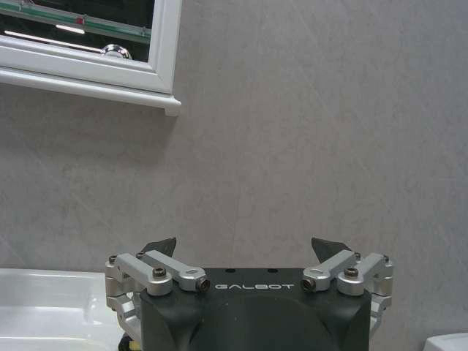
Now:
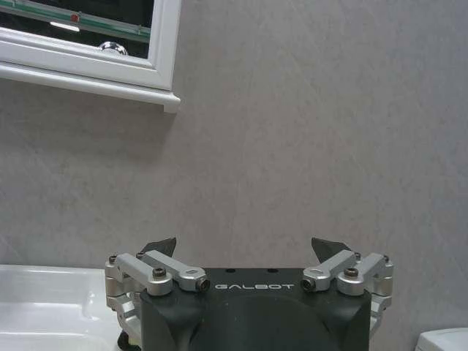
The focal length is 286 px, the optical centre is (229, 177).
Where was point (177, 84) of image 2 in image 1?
[178, 87]
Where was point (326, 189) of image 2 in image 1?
[329, 192]
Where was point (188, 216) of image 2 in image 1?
[190, 220]
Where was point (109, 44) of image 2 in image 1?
[112, 46]
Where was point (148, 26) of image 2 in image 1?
[149, 29]
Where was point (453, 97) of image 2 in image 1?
[460, 97]
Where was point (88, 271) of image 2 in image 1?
[90, 275]
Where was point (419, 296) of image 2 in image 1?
[425, 300]
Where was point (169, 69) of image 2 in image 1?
[169, 72]
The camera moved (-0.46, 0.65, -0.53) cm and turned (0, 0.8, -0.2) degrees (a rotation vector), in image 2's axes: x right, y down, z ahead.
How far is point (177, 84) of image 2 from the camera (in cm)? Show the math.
In image 1: (178, 87)
Lens distortion: small
Corrected for the turn = (178, 87) rotated by (0, -0.8, 0.2) degrees = (174, 87)
Disparity in x = 174 − 177 = -3 px, too small to triangulate
Depth by eye ≈ 60.5 cm
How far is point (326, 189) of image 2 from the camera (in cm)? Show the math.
In image 1: (329, 192)
Lens distortion: small
Corrected for the turn = (329, 192) rotated by (0, -0.8, 0.2) degrees = (324, 192)
Disparity in y = 192 − 189 = 3 px, too small to triangulate
Depth by eye ≈ 69.8 cm
